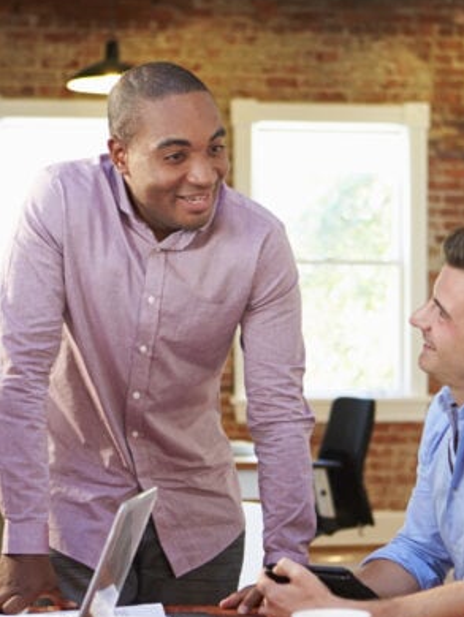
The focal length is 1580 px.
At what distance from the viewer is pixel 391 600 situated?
2193mm

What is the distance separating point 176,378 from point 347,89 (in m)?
6.90

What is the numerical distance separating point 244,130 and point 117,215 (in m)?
6.59

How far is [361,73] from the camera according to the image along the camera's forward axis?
9.75 meters

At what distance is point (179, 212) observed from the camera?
285 centimetres

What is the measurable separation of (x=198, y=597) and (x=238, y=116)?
667 cm

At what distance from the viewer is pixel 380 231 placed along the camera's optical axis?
9.79 meters

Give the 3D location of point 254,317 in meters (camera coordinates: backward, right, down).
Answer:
(-3.08, 0.04, 0.02)

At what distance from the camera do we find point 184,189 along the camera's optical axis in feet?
9.24

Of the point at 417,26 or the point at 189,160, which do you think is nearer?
the point at 189,160

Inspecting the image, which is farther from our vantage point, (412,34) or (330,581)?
(412,34)

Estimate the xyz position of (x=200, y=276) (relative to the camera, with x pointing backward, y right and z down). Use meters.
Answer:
(-3.02, -0.06, -0.06)

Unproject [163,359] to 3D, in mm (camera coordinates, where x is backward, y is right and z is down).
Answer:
(-3022, -130, 98)

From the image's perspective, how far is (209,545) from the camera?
10.0 feet

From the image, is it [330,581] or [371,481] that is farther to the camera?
[371,481]

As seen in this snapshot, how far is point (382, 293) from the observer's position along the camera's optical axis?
32.1ft

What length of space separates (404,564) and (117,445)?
0.64m

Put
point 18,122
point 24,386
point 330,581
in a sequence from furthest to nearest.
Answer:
1. point 18,122
2. point 24,386
3. point 330,581

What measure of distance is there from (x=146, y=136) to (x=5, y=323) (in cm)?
44

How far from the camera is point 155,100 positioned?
282 cm

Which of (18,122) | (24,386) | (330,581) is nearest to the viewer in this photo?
(330,581)

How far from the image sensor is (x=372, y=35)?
32.1ft

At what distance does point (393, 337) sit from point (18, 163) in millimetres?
2518
